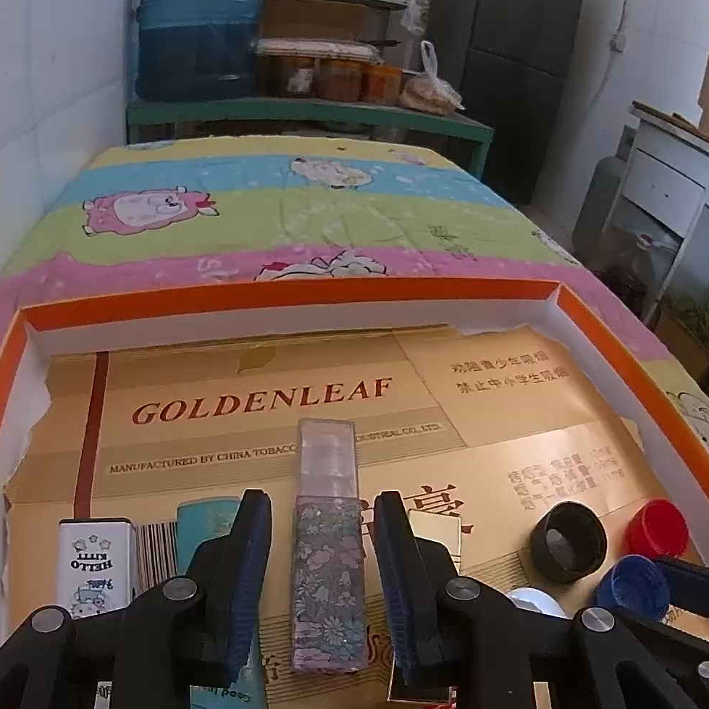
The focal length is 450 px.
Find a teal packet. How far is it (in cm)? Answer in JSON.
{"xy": [208, 522], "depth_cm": 12.9}
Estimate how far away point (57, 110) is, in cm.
35.1
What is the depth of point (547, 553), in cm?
13.7
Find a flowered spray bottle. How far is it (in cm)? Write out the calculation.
Pixel: (327, 544)
Edge pixels: (293, 547), (363, 546)
Size in the image = sqrt((363 - 293)**2 + (547 - 546)**2) = 70 px
Actual size ~ 2.0 cm
Distance from the camera = focal length * actual size / size in the image = 450 * 2.0 / 70 = 12.9 cm
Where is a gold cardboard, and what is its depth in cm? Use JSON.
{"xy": [515, 471], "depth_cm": 17.2}
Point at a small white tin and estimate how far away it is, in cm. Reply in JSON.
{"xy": [97, 562], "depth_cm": 11.4}
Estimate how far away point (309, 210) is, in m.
0.356
